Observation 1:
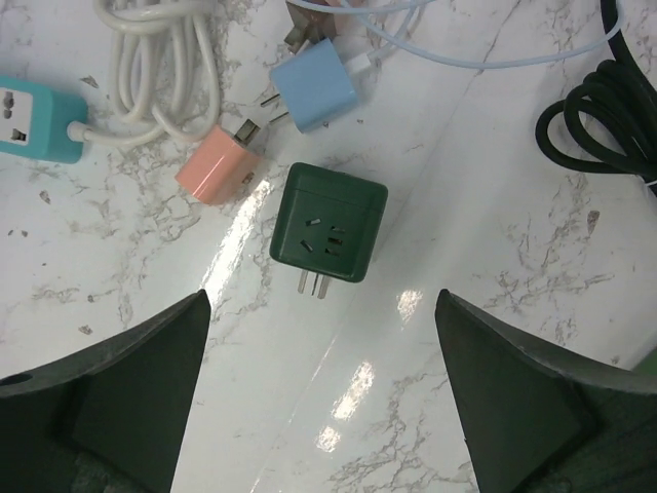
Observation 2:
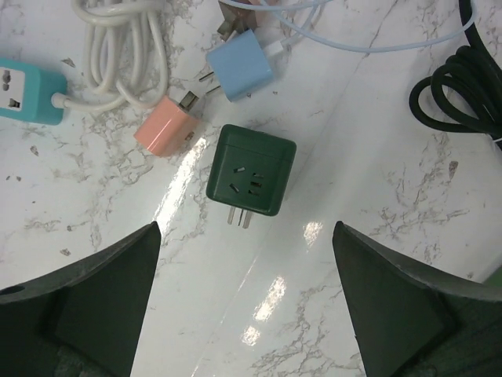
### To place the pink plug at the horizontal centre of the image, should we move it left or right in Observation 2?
right

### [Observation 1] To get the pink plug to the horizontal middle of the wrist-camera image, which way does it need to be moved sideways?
right

